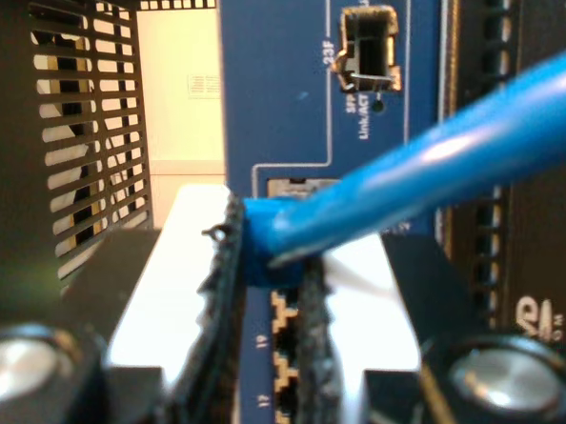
- distant one of the point at (x=464, y=255), the point at (x=130, y=126): point at (x=130, y=126)
- the point at (x=297, y=75) distance from lens (m): 0.114
- the point at (x=130, y=126) to the point at (x=333, y=121) dist (m): 0.392
- depth reading for the point at (x=333, y=121) (m): 0.116
- line length the point at (x=297, y=75) to the point at (x=109, y=156) (m): 0.345
- deeper of the point at (x=414, y=63) and the point at (x=109, y=156): point at (x=109, y=156)
- distance between the point at (x=464, y=255) and the point at (x=1, y=190) (m): 0.263
- the point at (x=1, y=190) depth from viewpoint (m): 0.302
